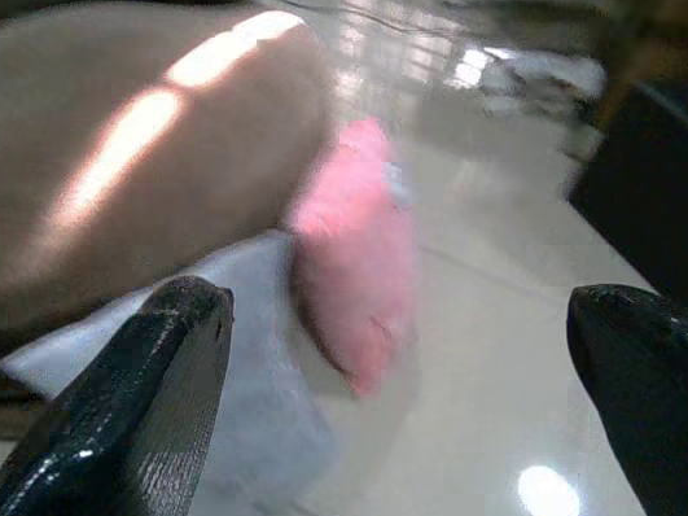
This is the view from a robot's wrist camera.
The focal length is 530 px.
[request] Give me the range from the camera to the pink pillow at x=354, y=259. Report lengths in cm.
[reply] The pink pillow at x=354, y=259 lies at roughly 63.2 cm from the camera.
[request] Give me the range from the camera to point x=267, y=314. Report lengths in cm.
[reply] Point x=267, y=314 lies at roughly 50.8 cm from the camera.
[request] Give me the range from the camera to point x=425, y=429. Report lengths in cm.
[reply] Point x=425, y=429 lies at roughly 82.5 cm from the camera.
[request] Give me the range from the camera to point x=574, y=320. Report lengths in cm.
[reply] Point x=574, y=320 lies at roughly 10.0 cm from the camera.
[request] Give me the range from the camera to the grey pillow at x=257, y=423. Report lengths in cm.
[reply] The grey pillow at x=257, y=423 lies at roughly 53.0 cm from the camera.
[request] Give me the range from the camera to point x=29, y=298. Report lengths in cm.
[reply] Point x=29, y=298 lies at roughly 47.0 cm from the camera.
